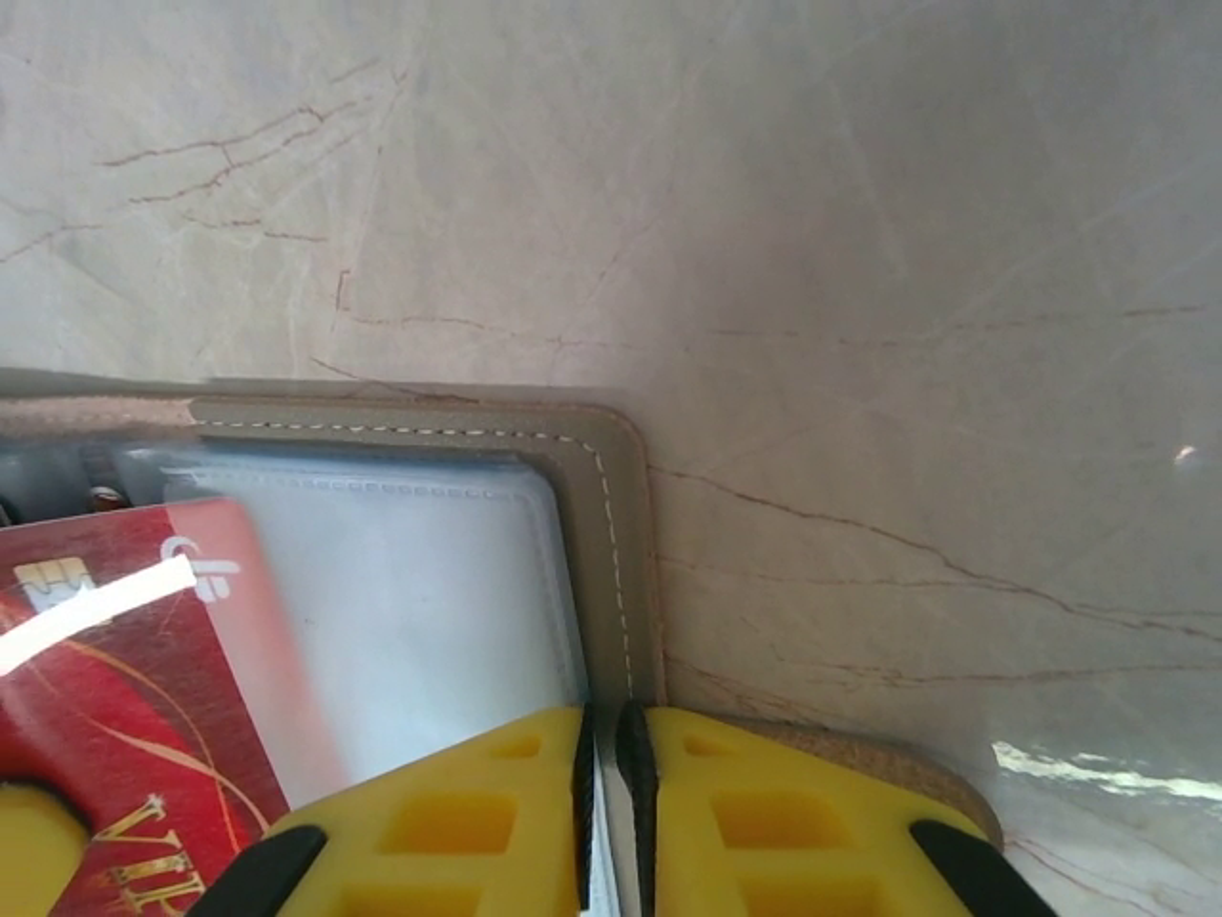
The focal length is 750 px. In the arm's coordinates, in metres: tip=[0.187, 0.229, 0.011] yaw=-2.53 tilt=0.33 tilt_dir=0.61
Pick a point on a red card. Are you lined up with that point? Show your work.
Red card: at (128, 717)
Where the gripper would land: (622, 723)
Offset right in the picture ≈ -0.072 m
Offset up in the picture ≈ -0.008 m
Picture right, in the arm's axes = (cos(yaw), sin(yaw)) = (cos(-2.53), sin(-2.53)) = (-0.819, -0.574)
Picture up, in the arm's axes = (-sin(yaw), cos(yaw)) = (0.574, -0.819)
Move = offset right × picture right + offset up × picture up = -0.072 × (-0.819, -0.574) + (-0.008) × (0.574, -0.819) = (0.054, 0.048) m
Goal = tip + move = (0.187, 0.229) + (0.054, 0.048) = (0.241, 0.277) m
Length of the move = √(0.054² + 0.048²) = 0.072 m
Lined up (within 0.02 m)? 0.072 ≥ 0.02, so no
